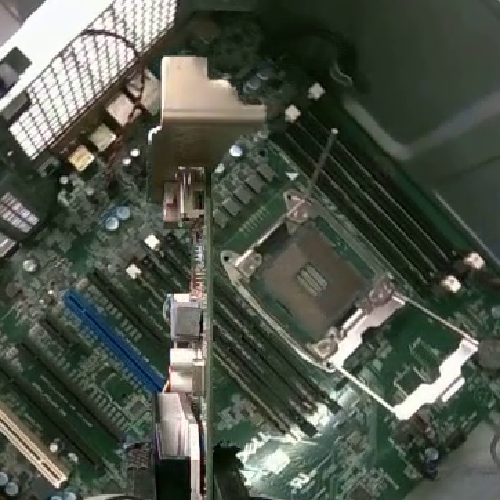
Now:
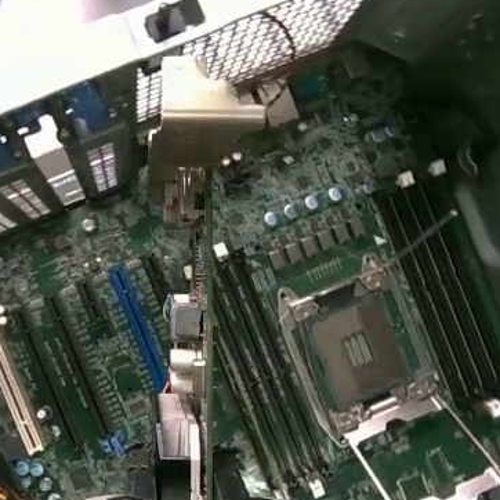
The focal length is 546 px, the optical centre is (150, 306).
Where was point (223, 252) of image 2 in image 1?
[155, 242]
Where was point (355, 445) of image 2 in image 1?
[341, 366]
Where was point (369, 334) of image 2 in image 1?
[316, 263]
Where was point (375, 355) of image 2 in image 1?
[329, 279]
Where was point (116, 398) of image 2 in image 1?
[115, 407]
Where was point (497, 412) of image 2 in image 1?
[455, 286]
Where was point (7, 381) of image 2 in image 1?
[12, 431]
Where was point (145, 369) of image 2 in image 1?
[130, 372]
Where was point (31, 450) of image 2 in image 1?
[57, 483]
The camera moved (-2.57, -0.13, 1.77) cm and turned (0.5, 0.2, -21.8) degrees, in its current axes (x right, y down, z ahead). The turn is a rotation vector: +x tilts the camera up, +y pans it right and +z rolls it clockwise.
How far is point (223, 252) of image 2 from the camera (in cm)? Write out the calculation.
Same point in image 1: (155, 242)
Lens distortion: small
Without the rotation = (155, 242) rotated by (-0.5, -0.2, 21.8) degrees = (176, 253)
Disparity in x = 176 - 223 = -47 px
Pixels from centre = 176 - 150 = 26 px
Depth = (focal length × move right - pixels from centre × move ahead) / disparity = (546 × (-2.57) - 26 × 1.77) / (-47) = (-1403.22 - 46.02) / (-47) = -1449.24 / (-47) = 30.8 cm
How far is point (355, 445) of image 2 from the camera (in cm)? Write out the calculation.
Same point in image 1: (341, 366)
Lens distortion: small
Without the rotation = (341, 366) rotated by (-0.5, -0.2, 21.8) degrees = (302, 437)
Disparity in x = 302 - 355 = -53 px
Pixels from centre = 302 - 150 = 152 px
Depth = (focal length × move right - pixels from centre × move ahead) / disparity = (546 × (-2.57) - 152 × 1.77) / (-53) = (-1403.22 - 269.04) / (-53) = -1672.26 / (-53) = 31.6 cm
